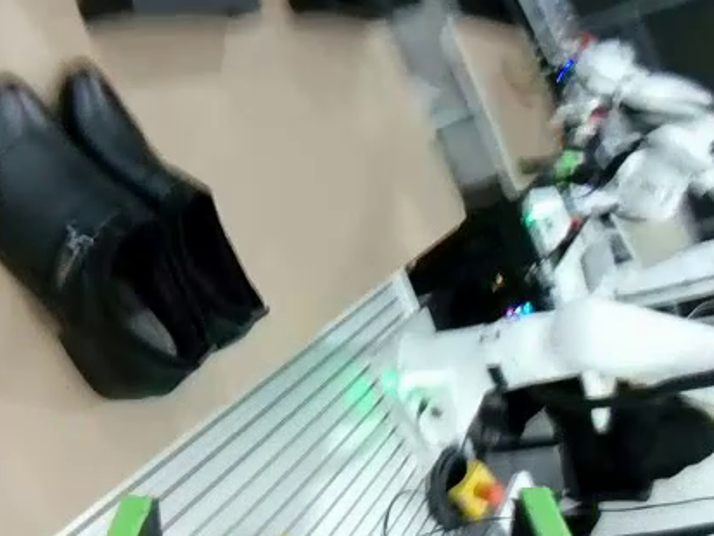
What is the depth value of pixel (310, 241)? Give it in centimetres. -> 73.2 cm
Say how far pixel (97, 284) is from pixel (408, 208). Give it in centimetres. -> 64.8 cm
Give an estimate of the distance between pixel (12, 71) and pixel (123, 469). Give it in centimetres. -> 33.7 cm
